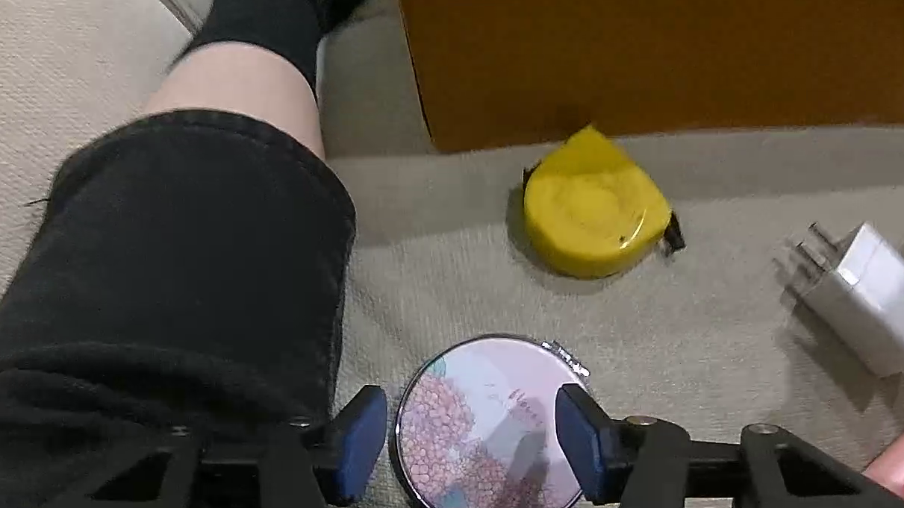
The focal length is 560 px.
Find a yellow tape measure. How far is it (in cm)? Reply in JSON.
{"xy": [588, 219], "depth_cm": 20.3}
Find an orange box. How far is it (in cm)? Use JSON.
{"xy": [681, 22], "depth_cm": 17.6}
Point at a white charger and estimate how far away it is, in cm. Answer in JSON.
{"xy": [872, 298], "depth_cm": 16.9}
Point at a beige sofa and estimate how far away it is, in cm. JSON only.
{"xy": [734, 335], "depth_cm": 20.1}
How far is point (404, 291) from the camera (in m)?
0.225
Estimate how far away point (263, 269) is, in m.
0.160
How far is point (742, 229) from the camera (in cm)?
21.8
